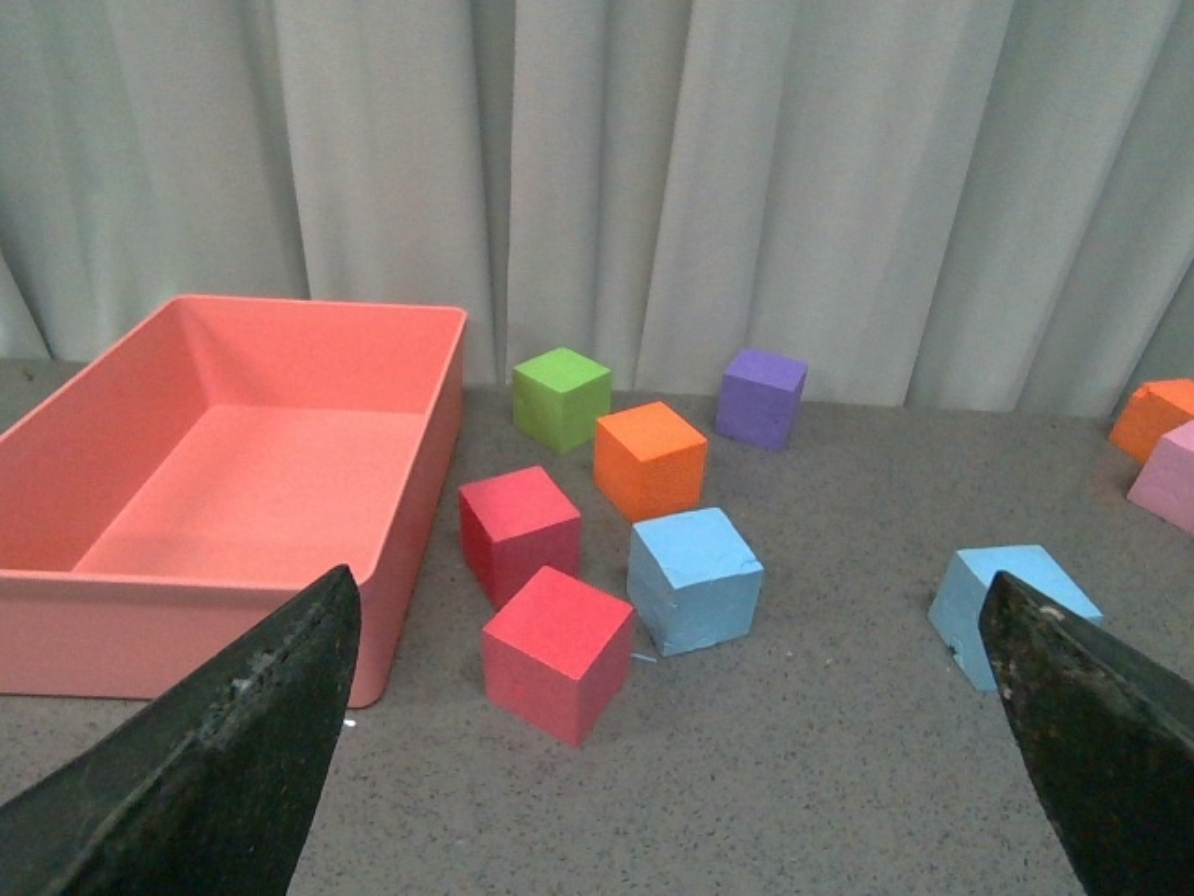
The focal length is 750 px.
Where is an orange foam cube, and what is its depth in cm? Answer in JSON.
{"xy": [648, 452], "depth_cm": 53.1}
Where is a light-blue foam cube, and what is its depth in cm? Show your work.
Location: (694, 579)
Opposite edges: (679, 514), (710, 645)
Size in pixels = √((710 − 679)² + (645 − 514)²) = 135 px
Real size ≈ 8.2 cm
Distance = focal length × real size ÷ size in pixels = 750 × 8.2 ÷ 135 = 45.6 cm
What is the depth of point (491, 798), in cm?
37.1
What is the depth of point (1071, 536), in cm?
57.7
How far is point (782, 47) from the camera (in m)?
0.567
